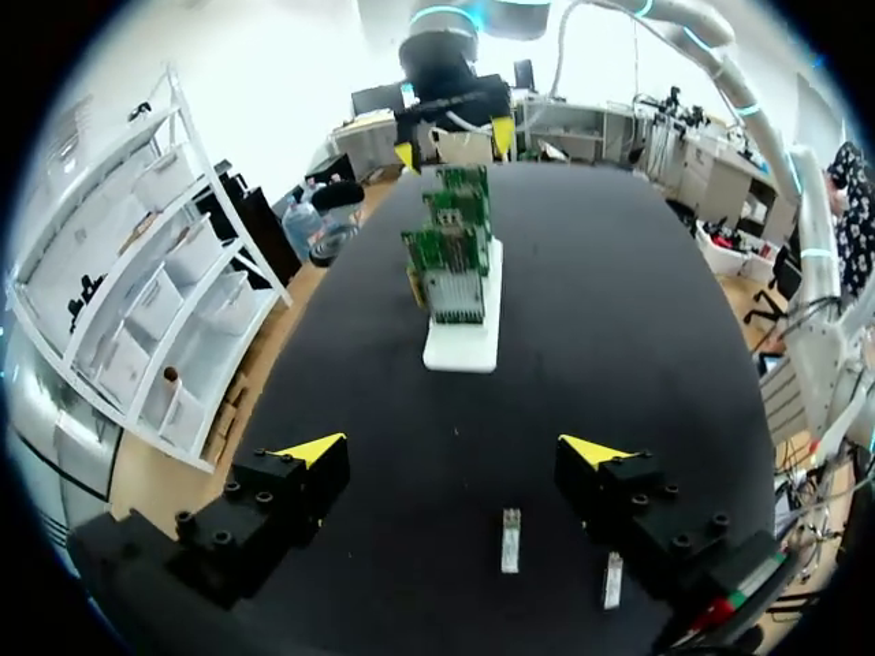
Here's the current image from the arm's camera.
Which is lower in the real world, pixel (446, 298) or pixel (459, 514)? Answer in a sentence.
Pixel (459, 514) is lower.
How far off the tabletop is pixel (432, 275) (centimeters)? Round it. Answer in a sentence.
Its height is 11 centimetres.
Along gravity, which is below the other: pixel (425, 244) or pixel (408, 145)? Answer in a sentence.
Pixel (425, 244) is lower.
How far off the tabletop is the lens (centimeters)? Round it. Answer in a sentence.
It's 27 centimetres up.
